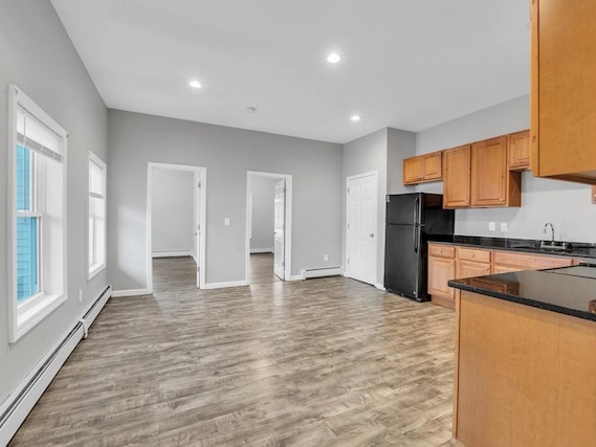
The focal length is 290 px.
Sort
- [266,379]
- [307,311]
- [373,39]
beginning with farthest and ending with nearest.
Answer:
1. [307,311]
2. [373,39]
3. [266,379]

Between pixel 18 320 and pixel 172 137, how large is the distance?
3.62m

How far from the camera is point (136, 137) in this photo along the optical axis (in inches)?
181

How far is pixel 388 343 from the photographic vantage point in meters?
2.98

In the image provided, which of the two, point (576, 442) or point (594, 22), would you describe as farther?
point (576, 442)

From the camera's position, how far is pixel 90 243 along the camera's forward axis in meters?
3.81

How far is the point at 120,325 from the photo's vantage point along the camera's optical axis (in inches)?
131

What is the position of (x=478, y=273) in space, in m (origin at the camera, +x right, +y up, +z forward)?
(2.34, -0.65, 3.81)

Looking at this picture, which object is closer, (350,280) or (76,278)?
(76,278)

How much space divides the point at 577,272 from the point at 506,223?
2452mm

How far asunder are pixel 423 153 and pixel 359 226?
5.80 ft

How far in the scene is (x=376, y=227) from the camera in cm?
537

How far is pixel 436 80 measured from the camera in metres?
3.45

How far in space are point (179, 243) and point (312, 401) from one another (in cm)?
812

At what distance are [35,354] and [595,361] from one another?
311 centimetres

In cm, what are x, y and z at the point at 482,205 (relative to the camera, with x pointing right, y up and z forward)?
(258, 25, 412)

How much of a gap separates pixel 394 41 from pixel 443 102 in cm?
177

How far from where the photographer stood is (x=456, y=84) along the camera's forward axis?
355 cm

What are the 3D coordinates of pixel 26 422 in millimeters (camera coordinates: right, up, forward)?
(-1655, -1213, 1730)

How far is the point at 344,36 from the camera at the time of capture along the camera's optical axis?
8.65 feet

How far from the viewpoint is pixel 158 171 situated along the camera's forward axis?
874 cm

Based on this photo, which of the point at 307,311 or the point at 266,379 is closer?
the point at 266,379

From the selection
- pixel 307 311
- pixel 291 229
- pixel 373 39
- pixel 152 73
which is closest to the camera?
pixel 373 39
